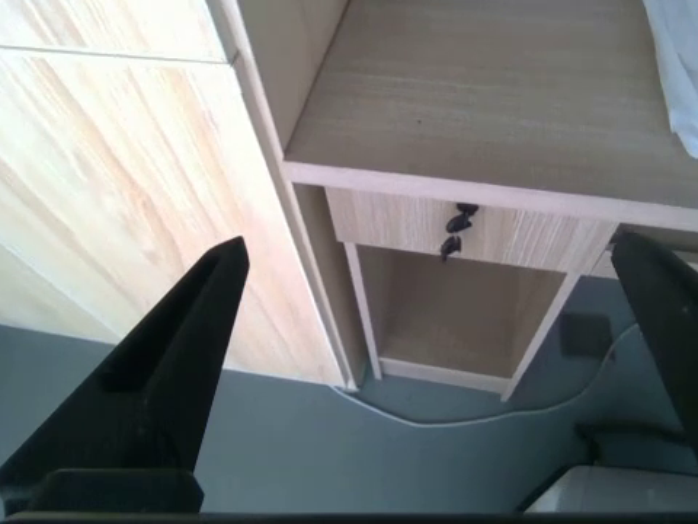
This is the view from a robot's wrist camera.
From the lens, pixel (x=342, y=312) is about 76.5 cm away.
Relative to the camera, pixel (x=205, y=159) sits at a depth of 44.4 cm.
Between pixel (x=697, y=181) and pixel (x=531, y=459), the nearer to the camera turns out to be pixel (x=697, y=181).
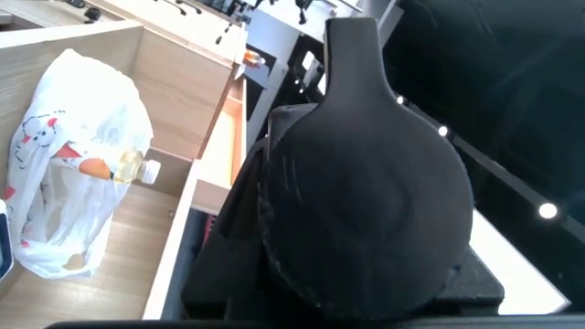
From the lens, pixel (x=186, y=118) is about 90.4 cm away.
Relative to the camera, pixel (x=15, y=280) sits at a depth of 57.1 cm.
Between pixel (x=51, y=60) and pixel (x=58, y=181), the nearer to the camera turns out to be pixel (x=51, y=60).
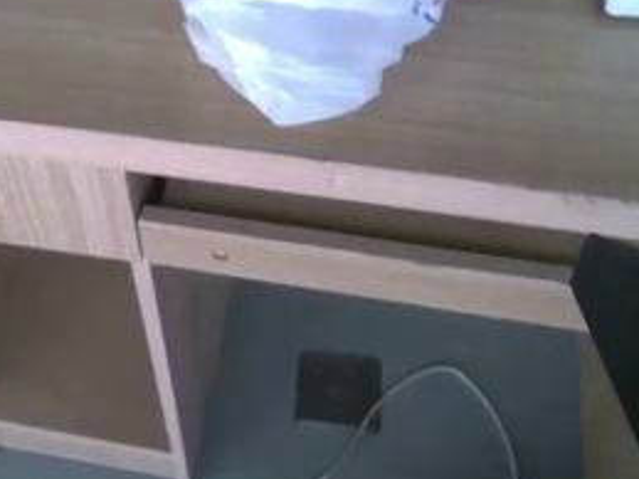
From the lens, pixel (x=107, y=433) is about 93.6 cm away.
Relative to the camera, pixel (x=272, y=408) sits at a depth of 110.8 cm.
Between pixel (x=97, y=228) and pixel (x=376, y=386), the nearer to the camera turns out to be pixel (x=97, y=228).
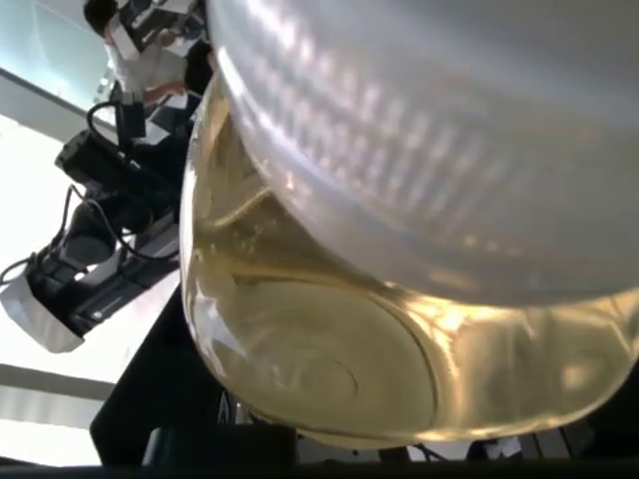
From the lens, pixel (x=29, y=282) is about 60.1 cm away.
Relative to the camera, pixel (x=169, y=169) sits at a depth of 54.7 cm.
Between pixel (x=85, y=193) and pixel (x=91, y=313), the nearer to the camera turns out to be pixel (x=85, y=193).
